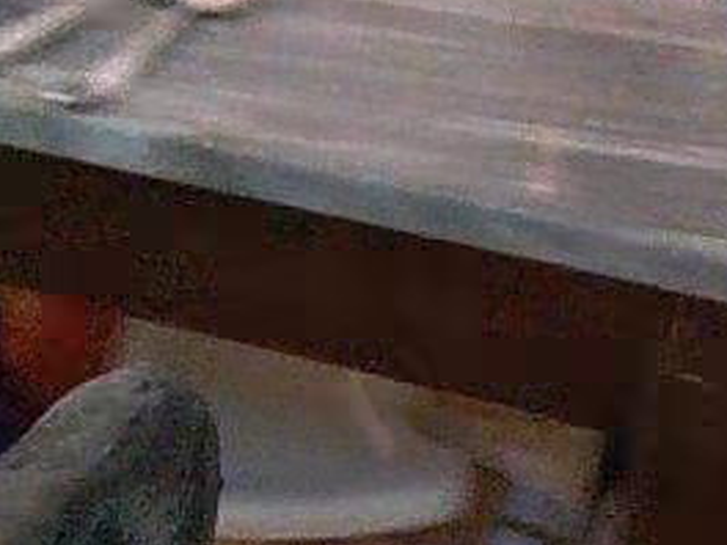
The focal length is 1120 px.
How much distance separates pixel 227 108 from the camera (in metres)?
0.405

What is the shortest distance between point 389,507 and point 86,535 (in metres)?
0.799

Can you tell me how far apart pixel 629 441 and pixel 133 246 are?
0.196m

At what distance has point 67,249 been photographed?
437 mm

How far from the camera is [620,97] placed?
0.460m

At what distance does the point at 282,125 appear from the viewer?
1.297 feet

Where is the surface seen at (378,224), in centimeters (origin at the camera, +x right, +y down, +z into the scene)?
(0.6, -1.6, 38.1)

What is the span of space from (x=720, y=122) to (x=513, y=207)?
0.443 feet

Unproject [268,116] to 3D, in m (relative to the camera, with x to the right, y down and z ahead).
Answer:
(-0.032, -0.054, 0.402)

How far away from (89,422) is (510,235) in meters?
0.286

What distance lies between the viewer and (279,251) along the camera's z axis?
0.402 m

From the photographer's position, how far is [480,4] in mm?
570

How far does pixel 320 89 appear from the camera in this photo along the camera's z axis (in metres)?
0.430

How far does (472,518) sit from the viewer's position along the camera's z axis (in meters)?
0.885

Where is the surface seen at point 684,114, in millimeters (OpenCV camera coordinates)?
(130, -64, 446)

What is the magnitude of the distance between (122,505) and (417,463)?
0.821m

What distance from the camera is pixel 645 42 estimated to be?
0.543m
